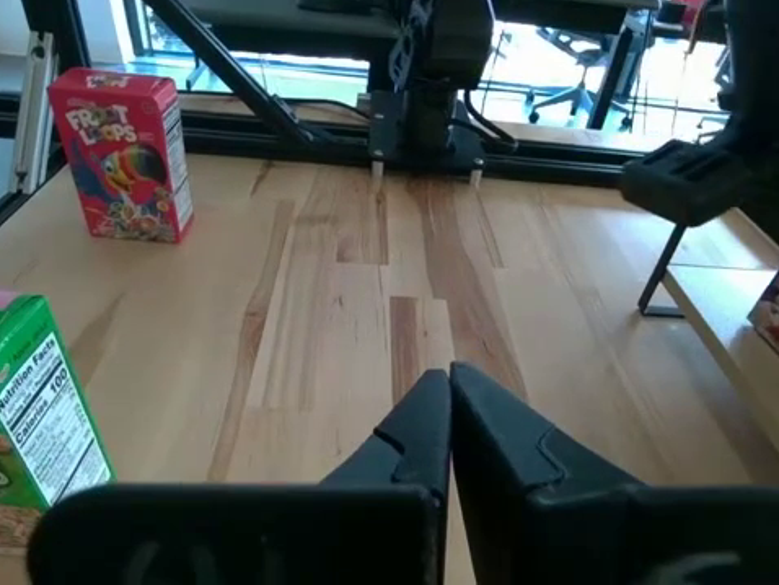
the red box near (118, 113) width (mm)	81
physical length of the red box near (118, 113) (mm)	125
